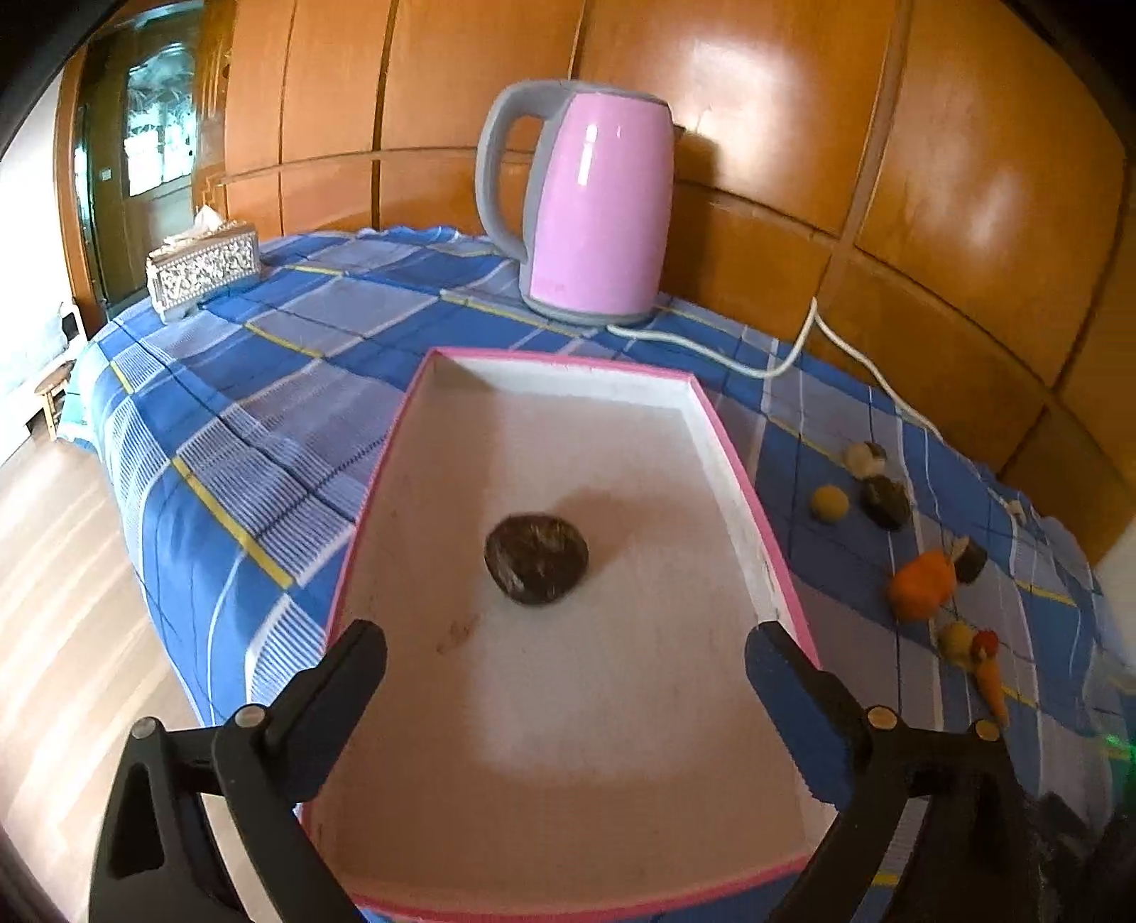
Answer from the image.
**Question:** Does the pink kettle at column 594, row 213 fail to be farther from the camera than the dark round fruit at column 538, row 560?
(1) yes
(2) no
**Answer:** 2

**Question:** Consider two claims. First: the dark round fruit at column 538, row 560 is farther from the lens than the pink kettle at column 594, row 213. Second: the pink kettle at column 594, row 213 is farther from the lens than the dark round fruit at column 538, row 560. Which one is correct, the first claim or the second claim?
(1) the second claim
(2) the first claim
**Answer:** 1

